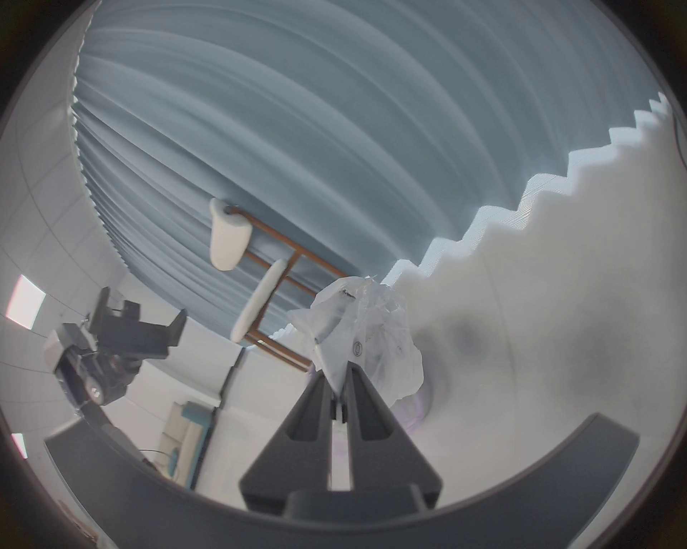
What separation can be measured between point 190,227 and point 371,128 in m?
1.053

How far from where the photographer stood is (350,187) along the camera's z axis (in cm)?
51.9

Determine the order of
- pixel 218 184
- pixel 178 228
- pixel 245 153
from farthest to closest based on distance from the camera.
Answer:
1. pixel 178 228
2. pixel 218 184
3. pixel 245 153

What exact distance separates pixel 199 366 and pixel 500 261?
13.245 feet

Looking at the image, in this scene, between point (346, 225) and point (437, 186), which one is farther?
point (346, 225)

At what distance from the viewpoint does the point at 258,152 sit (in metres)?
0.546

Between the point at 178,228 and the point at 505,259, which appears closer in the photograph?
the point at 505,259

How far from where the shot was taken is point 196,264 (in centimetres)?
109.7

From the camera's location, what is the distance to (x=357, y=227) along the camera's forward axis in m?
0.704

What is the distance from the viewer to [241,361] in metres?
2.896

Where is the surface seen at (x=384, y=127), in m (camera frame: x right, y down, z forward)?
(0.103, -0.359, 0.377)

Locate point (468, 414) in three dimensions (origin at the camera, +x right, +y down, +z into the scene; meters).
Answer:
(0.256, 0.286, 0.275)

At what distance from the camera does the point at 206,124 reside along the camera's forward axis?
1.519ft

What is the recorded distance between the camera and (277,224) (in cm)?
71.1

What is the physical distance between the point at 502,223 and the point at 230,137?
93.6cm

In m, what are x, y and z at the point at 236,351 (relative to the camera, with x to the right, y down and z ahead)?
(-1.970, 1.434, 3.015)

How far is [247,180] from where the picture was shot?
56.3 centimetres

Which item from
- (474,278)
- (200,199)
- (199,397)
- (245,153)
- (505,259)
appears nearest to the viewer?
(505,259)

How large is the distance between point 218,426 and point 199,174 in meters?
3.662

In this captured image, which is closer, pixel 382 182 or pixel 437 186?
pixel 437 186

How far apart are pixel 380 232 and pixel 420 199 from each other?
0.531 feet

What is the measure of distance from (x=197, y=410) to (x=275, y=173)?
376.9cm

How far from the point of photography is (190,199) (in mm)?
726
